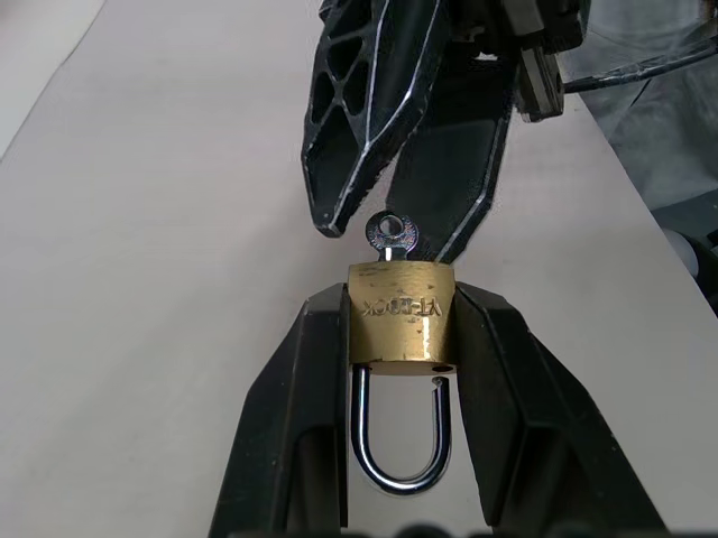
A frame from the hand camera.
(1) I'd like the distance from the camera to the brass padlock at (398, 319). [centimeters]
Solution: 8.8
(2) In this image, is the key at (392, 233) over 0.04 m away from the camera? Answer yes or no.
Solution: Yes.
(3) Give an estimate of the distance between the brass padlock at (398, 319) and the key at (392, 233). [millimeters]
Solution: 20
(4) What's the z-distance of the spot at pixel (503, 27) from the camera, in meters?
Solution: 0.109
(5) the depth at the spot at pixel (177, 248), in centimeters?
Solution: 22.2
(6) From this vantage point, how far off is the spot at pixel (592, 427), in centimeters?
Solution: 6.1
